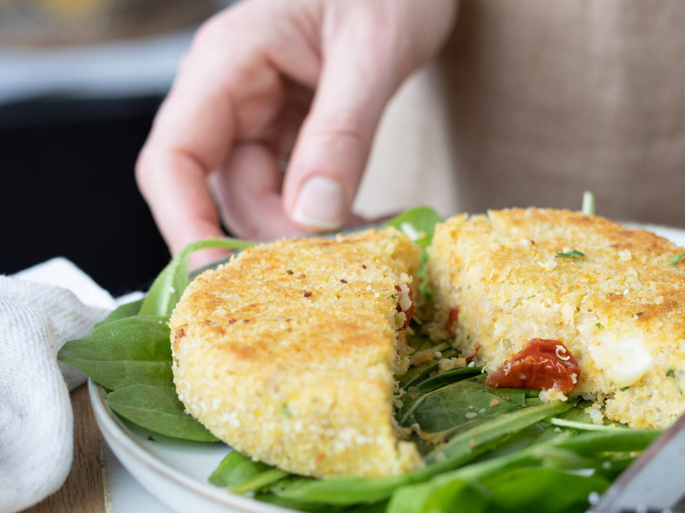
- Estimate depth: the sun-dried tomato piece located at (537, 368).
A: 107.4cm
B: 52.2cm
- B
